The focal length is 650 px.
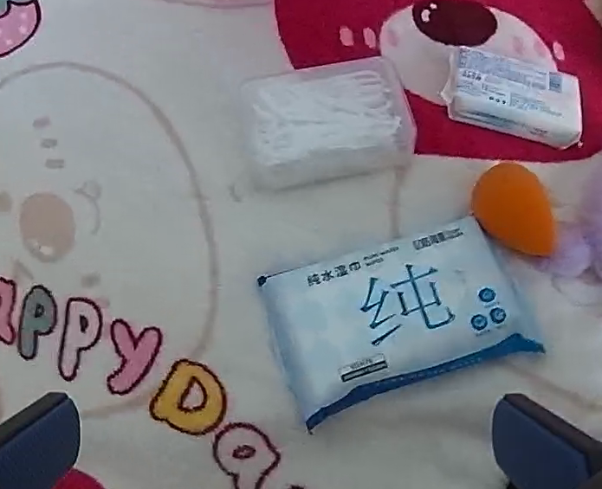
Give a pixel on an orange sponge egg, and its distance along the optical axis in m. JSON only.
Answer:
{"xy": [516, 213], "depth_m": 0.318}

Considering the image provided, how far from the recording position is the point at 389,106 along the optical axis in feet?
1.121

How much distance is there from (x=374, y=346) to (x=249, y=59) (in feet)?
0.630

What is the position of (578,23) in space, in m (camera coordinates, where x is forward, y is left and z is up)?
(0.392, -0.188, 0.149)

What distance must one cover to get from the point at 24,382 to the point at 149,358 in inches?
2.74

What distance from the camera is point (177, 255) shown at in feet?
1.094

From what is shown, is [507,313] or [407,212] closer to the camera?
[507,313]

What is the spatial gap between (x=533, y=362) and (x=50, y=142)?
0.296 metres

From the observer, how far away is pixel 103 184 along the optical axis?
13.78 inches

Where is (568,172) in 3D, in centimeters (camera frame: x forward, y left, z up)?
(35.3, -15.6, 4.2)

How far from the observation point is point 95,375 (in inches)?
12.06

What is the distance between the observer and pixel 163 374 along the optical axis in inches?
12.03

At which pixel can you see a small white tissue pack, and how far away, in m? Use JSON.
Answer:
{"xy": [516, 105], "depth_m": 0.348}

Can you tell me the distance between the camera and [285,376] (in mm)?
306

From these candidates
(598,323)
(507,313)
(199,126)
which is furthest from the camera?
(199,126)

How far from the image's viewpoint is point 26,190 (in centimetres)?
35.0

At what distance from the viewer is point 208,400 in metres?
0.301

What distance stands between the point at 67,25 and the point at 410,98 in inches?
8.90

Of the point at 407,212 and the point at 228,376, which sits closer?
the point at 228,376
